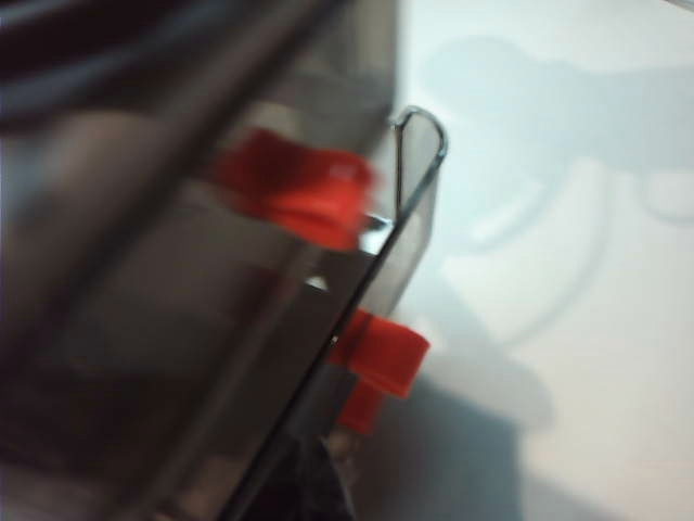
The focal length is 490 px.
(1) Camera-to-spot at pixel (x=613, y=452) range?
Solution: approximately 0.175m
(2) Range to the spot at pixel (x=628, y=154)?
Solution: approximately 0.264m
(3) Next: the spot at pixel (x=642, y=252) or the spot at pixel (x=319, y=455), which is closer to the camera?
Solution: the spot at pixel (x=319, y=455)
